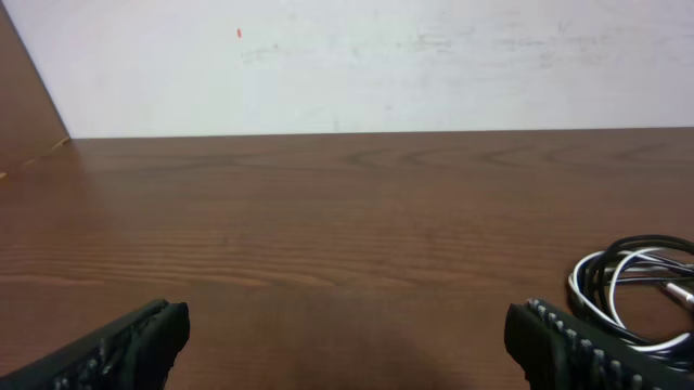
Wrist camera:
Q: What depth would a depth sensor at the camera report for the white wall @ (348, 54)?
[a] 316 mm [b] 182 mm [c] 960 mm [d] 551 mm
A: d
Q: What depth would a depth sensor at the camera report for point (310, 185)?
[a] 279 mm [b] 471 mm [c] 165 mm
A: b
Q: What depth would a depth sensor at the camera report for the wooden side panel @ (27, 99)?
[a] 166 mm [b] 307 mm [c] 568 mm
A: c
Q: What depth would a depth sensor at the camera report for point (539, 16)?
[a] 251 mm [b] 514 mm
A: b
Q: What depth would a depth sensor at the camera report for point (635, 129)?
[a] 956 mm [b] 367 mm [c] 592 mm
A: c
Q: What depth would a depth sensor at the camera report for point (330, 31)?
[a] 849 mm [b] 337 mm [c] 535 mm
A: c
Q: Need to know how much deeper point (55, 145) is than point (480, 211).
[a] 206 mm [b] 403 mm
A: a
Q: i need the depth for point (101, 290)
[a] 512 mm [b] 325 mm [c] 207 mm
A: b
